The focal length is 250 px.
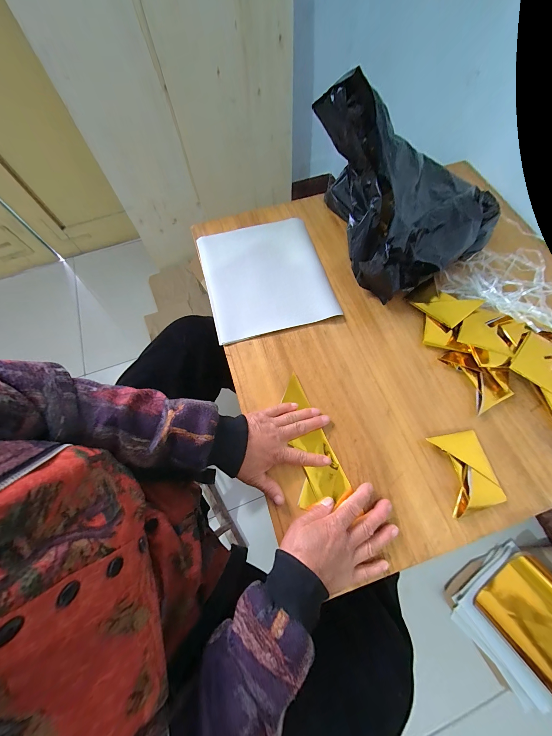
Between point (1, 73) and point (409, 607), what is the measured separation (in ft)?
5.32

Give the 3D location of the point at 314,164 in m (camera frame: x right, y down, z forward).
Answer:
(0.161, -0.852, 1.061)

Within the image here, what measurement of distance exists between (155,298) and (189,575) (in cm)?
99.8

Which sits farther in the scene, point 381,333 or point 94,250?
point 94,250

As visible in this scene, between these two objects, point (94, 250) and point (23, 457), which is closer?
point (23, 457)

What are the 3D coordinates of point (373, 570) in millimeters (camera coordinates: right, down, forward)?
(117, 242, 302)

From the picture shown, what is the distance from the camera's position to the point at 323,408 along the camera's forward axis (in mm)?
389

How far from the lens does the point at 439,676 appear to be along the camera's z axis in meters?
0.62

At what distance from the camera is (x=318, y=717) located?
0.967 ft

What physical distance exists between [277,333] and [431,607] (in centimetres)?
82.8

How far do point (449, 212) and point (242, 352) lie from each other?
0.43 m

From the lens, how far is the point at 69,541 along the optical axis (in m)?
0.17

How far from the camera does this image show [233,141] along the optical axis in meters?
0.89

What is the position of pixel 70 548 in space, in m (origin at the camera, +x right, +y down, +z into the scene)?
(-0.133, 0.117, 0.163)

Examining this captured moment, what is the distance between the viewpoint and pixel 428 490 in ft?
1.12

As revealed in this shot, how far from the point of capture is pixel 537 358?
15.09 inches

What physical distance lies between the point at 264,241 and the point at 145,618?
54.9cm

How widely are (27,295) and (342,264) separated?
3.992 feet

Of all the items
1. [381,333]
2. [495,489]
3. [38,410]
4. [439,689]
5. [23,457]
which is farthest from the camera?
[439,689]

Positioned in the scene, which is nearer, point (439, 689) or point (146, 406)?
point (146, 406)

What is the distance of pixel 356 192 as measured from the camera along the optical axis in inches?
18.74

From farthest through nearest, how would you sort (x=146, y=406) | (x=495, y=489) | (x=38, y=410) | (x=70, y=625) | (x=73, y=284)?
(x=73, y=284) > (x=495, y=489) > (x=146, y=406) > (x=38, y=410) > (x=70, y=625)

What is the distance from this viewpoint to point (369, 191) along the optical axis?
44.2 centimetres
